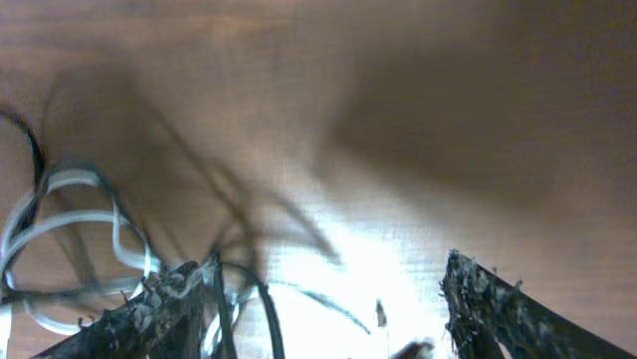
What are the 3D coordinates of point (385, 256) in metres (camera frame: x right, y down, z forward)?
(0.033, 0.037, 0.151)

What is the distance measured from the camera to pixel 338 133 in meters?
0.152

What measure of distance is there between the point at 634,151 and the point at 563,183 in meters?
0.027

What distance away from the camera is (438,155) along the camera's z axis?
0.467ft

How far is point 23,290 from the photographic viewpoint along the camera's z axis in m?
0.208

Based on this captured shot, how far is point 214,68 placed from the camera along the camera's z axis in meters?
0.165

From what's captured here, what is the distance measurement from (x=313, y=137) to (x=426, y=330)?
10.4 centimetres

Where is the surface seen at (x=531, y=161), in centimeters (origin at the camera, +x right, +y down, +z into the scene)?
(9.0, -0.7, 13.4)

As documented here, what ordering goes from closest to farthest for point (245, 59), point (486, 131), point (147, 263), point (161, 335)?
point (161, 335) < point (486, 131) < point (245, 59) < point (147, 263)

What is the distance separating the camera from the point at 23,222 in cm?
20.4

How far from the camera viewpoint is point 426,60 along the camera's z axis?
14.1 centimetres

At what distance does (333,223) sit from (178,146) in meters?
0.093

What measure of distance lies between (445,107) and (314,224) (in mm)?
81

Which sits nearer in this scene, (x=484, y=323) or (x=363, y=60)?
(x=484, y=323)

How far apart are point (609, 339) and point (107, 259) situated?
25.1 cm

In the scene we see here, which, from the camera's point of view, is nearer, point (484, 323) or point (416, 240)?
point (484, 323)

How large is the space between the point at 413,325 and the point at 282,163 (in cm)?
9.9

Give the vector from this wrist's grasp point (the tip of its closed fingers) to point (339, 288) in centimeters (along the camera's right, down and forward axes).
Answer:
(1.2, 1.9, 6.2)

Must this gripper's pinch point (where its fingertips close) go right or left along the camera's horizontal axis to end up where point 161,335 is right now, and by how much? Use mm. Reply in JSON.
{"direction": "left", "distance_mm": 33}

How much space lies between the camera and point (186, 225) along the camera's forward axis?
17.5cm

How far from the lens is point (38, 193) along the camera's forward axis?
0.653ft

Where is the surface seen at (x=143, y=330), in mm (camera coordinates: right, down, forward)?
(-34, 30, 63)

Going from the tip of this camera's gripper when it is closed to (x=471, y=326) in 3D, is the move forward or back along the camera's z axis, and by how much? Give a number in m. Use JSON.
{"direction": "back", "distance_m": 0.017}

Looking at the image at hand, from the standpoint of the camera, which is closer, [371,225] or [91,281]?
[371,225]

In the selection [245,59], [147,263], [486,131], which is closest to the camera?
[486,131]

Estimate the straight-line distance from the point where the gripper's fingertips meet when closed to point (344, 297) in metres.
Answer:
0.068

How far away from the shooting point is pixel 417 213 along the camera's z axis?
14.6 centimetres
